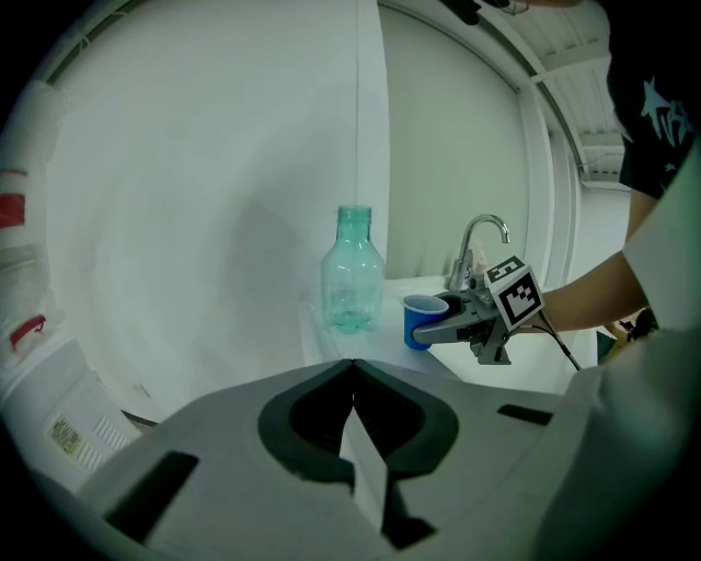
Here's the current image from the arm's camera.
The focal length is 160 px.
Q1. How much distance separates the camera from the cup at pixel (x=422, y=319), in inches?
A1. 8.7 inches

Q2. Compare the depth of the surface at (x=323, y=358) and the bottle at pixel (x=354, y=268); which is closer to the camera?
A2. the surface at (x=323, y=358)

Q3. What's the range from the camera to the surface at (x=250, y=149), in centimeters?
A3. 29.4 centimeters

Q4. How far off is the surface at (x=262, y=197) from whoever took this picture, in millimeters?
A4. 336 millimeters

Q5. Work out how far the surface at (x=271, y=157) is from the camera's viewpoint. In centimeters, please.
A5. 31.4 centimeters

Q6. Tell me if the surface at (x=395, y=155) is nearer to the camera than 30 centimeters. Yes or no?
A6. no

